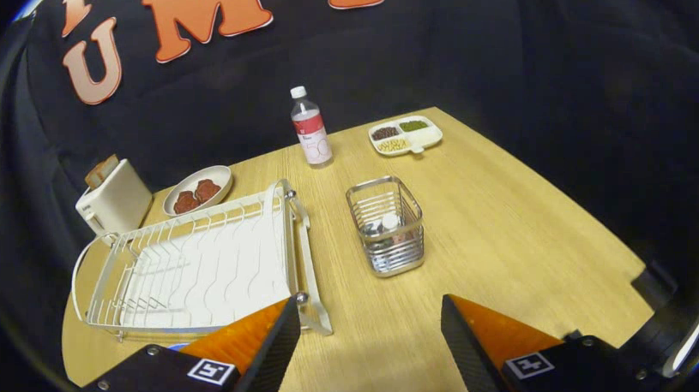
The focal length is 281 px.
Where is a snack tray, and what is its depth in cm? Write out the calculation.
Pixel: (406, 134)
Endpoints: (372, 145), (440, 128)
Apparent size = sqrt((440 - 372)^2 + (145 - 128)^2) = 70 px
Physical size ≈ 15.8 cm
Distance from the camera = focal length * physical size / apparent size = 281 * 15.8 / 70 = 63.4 cm
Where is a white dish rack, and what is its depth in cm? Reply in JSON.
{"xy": [193, 268], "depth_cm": 38.4}
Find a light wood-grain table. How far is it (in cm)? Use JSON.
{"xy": [521, 246], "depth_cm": 31.2}
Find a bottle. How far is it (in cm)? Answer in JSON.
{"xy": [310, 127], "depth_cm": 53.2}
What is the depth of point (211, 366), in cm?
6.3
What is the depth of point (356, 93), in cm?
73.6
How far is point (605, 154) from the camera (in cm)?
54.3
